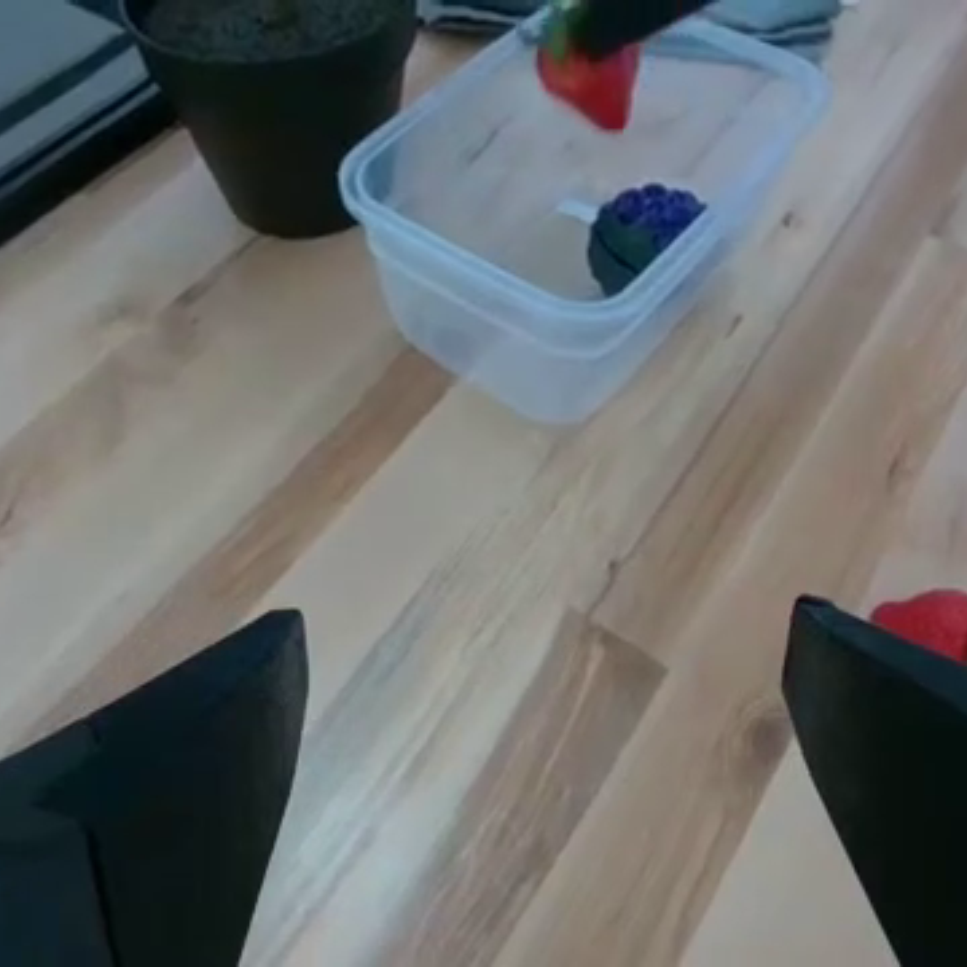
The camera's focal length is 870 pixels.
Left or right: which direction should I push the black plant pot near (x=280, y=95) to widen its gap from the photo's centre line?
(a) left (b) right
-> a
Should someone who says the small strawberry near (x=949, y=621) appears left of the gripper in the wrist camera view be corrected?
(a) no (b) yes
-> b
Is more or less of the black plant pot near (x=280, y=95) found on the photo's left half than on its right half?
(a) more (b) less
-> a
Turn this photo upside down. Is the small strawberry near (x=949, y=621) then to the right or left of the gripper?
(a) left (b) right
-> a
